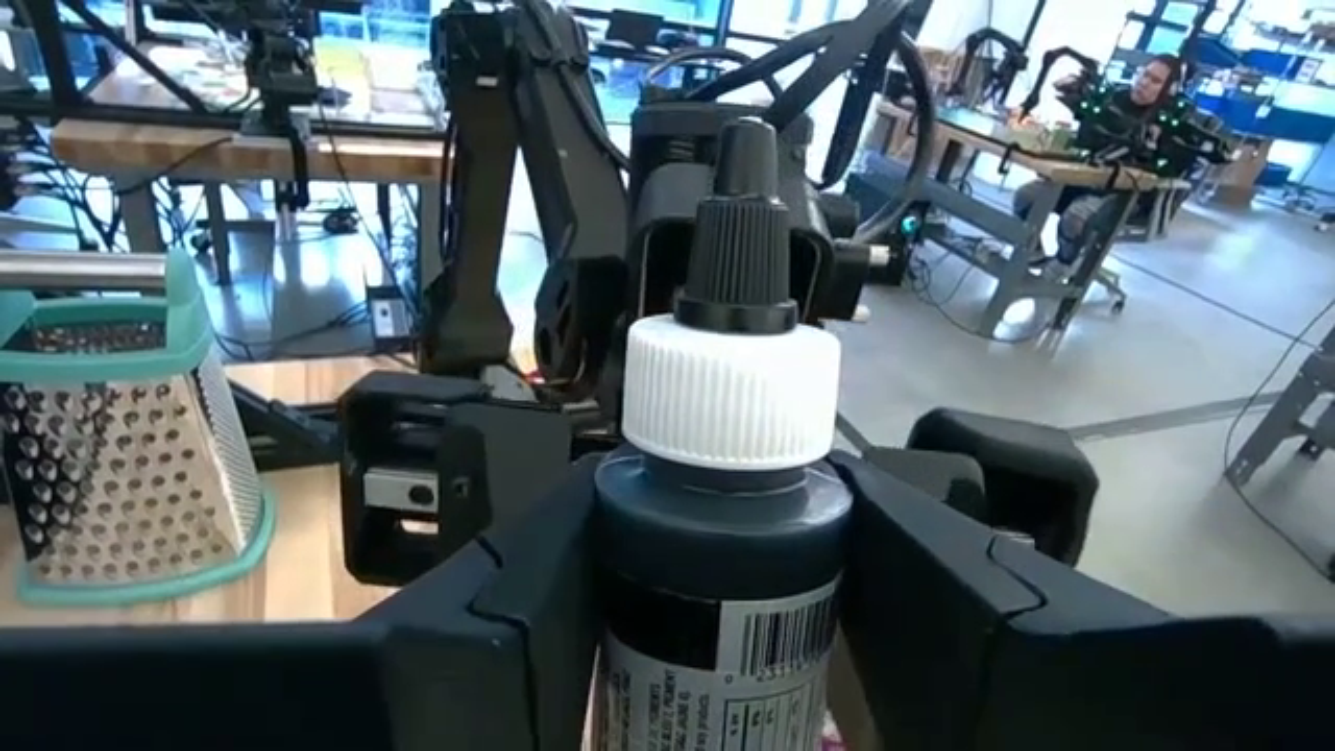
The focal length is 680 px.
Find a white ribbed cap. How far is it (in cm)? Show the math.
Location: (731, 405)
Edge pixels: (624, 387), (836, 403)
Size in pixels = √((836 − 624)² + (403 − 387)²) = 213 px
Real size ≈ 2.7 cm
Distance = focal length × real size / size in pixels = 680 × 2.7 / 213 = 8.6 cm
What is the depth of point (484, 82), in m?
0.438
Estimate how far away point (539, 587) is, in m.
0.065
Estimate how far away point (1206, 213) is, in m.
5.558
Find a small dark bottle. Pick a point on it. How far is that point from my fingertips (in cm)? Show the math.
Where the fingertips would meet: at (730, 488), depth ≈ 10.9 cm
Small dark bottle: at (724, 503), depth ≈ 8.2 cm
Forward = object depth − fingertip depth = 8.2 − 10.9 = -2.7 cm
Right of the fingertips ≈ -0.3 cm
Down from the fingertips ≈ -0.3 cm
Distance = √(forward² + right² + down²) = √((-2.7)² + (-0.3)² + (-0.3)²) = 2.7 cm
